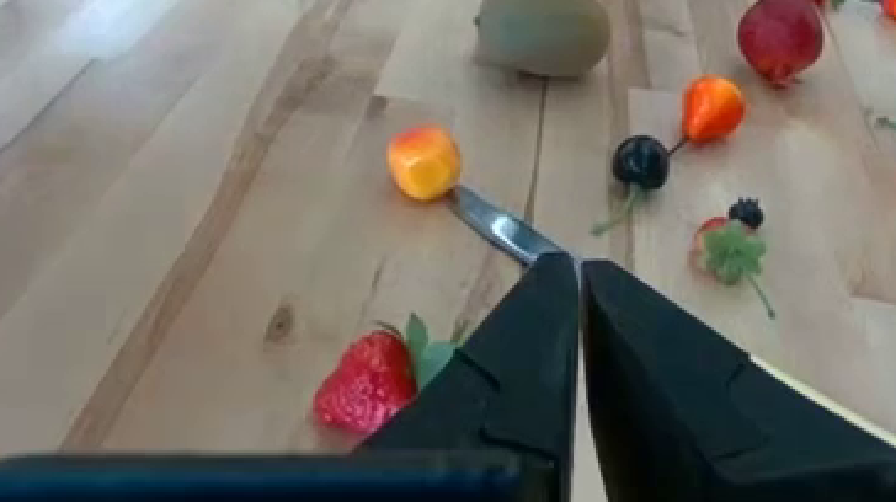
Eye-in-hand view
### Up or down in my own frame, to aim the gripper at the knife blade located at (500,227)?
To aim directly at the knife blade located at (500,227), the end effector must shift, in its own frame, down.

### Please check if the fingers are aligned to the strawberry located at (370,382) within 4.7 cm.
No.

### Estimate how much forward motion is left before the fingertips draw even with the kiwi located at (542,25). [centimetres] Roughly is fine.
Estimated 32 cm.

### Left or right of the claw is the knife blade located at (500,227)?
Looks like left.

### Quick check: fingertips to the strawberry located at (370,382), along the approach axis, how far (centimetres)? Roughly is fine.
10 cm forward.

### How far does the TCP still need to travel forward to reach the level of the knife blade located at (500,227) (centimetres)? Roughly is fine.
The knife blade located at (500,227) is 20 cm ahead.

